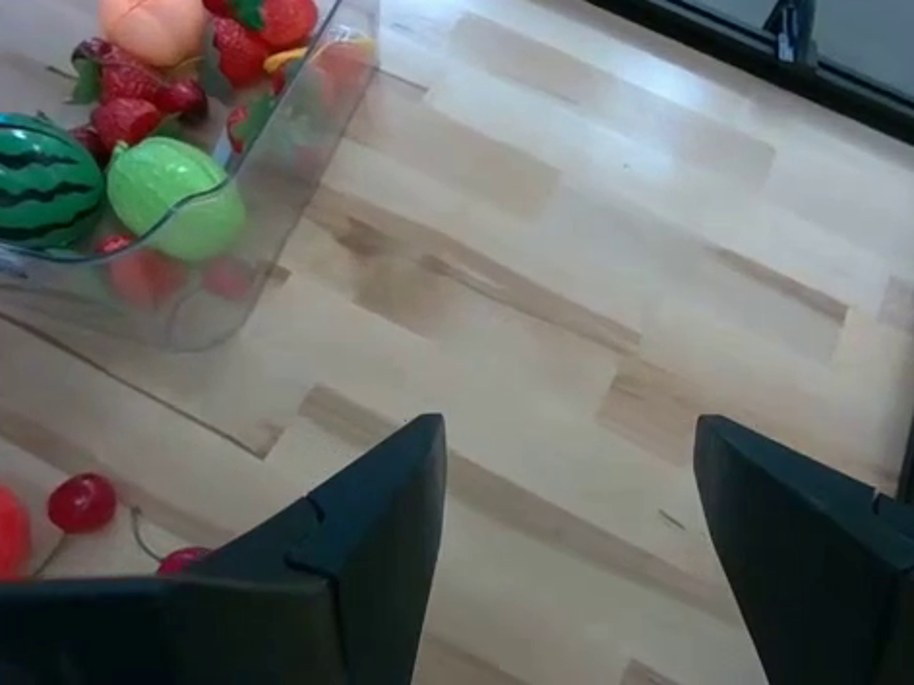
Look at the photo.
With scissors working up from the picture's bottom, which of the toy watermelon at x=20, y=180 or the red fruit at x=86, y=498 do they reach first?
the red fruit
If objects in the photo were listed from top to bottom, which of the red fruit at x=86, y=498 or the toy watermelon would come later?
the red fruit
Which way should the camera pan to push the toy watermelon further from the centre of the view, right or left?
right
